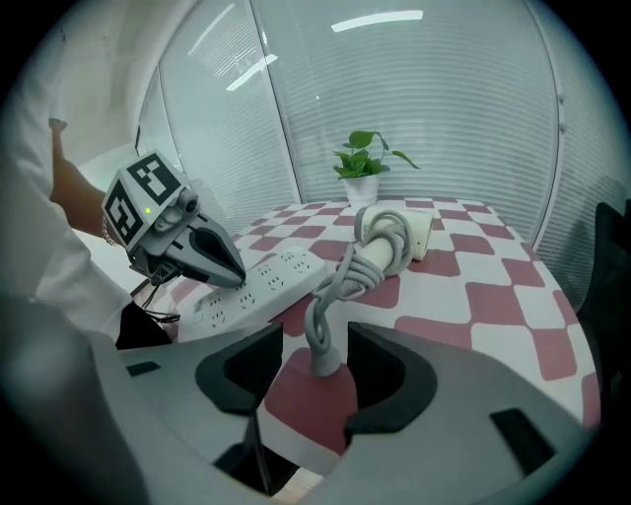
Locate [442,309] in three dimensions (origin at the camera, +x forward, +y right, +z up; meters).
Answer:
(0.134, 0.146, -0.069)

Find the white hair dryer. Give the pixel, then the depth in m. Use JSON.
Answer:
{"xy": [406, 232], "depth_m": 0.173}

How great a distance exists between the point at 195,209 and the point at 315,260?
18.4 centimetres

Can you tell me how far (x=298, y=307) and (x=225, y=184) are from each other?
0.982m

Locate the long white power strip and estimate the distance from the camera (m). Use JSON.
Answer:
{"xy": [259, 285], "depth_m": 0.193}

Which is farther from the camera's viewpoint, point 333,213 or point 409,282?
point 333,213

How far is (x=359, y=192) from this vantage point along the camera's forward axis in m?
0.390

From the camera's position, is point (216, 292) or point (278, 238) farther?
point (278, 238)

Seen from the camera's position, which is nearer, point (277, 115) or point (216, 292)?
point (216, 292)

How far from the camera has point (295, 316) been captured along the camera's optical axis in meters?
0.176

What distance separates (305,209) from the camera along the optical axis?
55.0 cm

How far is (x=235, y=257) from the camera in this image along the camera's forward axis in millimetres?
197

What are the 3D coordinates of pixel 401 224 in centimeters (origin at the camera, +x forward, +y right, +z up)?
(18.0, 11.4, 3.3)

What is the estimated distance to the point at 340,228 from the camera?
1.161 ft

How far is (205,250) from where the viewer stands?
192 mm

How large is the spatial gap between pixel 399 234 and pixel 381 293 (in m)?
0.079

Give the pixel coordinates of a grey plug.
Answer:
(320, 356)

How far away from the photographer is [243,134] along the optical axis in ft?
1.914

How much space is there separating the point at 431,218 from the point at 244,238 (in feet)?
1.558

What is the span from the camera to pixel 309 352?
5.30 inches
